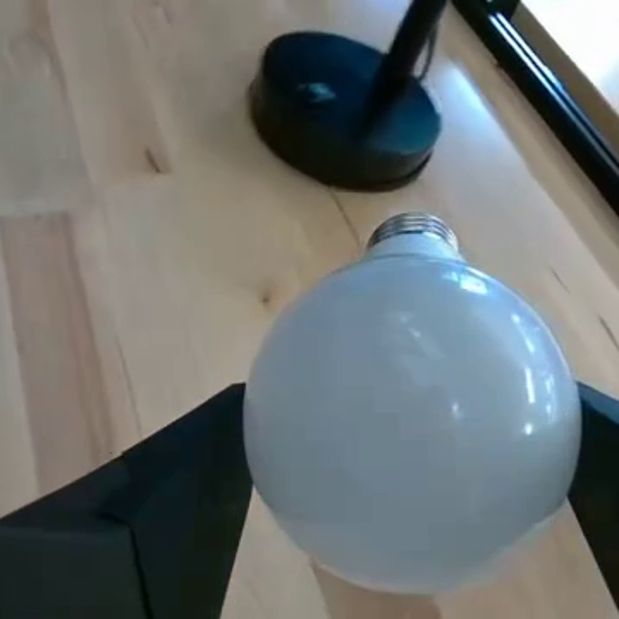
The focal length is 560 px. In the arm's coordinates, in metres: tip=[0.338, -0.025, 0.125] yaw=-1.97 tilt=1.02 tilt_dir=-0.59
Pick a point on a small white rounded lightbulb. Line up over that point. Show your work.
Small white rounded lightbulb: pixel (410, 427)
Going straight down, the gripper lands at: (409, 408)
Error right in the image ≈ -0.008 m
Error up in the image ≈ -0.014 m
Image right, in the arm's axes = (cos(yaw), sin(yaw)) = (cos(-1.97), sin(-1.97)) = (-0.389, -0.921)
Image up, in the arm's axes = (-sin(yaw), cos(yaw)) = (0.921, -0.389)
Move = error right · image right + error up · image up = -0.008 · (-0.389, -0.921) + (-0.014) · (0.921, -0.389) = (-0.010, 0.013) m
Goal = tip + move = (0.338, -0.025) + (-0.010, 0.013) = (0.328, -0.012) m
Distance to move = √((-0.010)² + 0.013²) = 0.016 m
Lined up before the move (within 0.02 m)? 0.016 < 0.02, so yes
